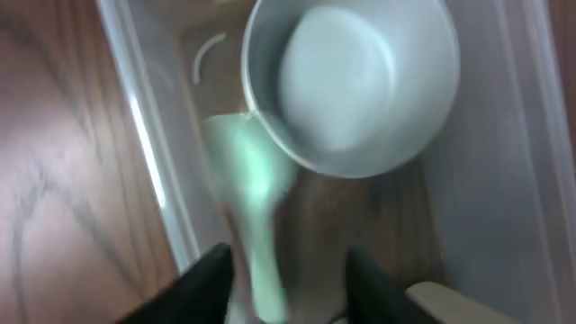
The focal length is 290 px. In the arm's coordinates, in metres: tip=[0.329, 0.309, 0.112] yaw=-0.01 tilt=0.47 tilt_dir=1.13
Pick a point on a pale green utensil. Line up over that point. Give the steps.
Pale green utensil: at (253, 198)
Spot straight below the gripper: (251, 207)
Offset right in the picture ≈ 0.001 m
Offset up in the picture ≈ 0.006 m
Picture right, in the arm's axes = (cos(yaw), sin(yaw)) = (cos(-0.01), sin(-0.01)) = (1.000, -0.010)
Picture up, in the arm's axes = (-sin(yaw), cos(yaw)) = (0.010, 1.000)
Move = offset right × picture right + offset up × picture up = 0.001 × (1.000, -0.010) + 0.006 × (0.010, 1.000) = (0.001, 0.006) m
New position = tip + move = (0.329, 0.309) + (0.001, 0.006) = (0.330, 0.315) m
Length of the move = √(0.001² + 0.006²) = 0.006 m
Lined up before the move (within 0.02 m)? 0.006 < 0.02, so yes
